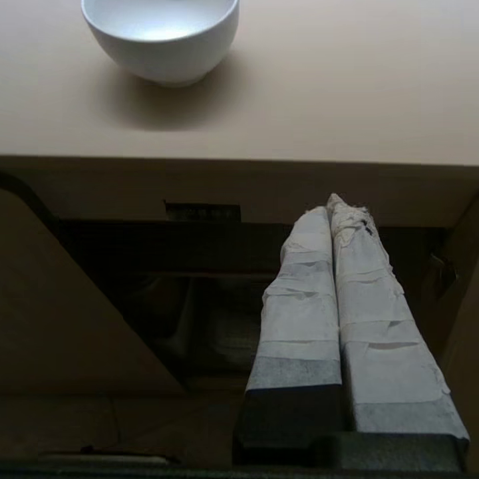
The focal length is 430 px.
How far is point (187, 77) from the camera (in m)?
0.332
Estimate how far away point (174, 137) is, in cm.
32.4
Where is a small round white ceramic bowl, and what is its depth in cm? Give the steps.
Pixel: (179, 54)
Edges: (98, 43), (231, 43)
Size in the image = 231 - 98 = 133 px
Physical size ~ 9.4 cm
Depth = focal length * physical size / size in the image = 430 * 9.4 / 133 = 30.4 cm
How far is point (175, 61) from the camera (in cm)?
30.7
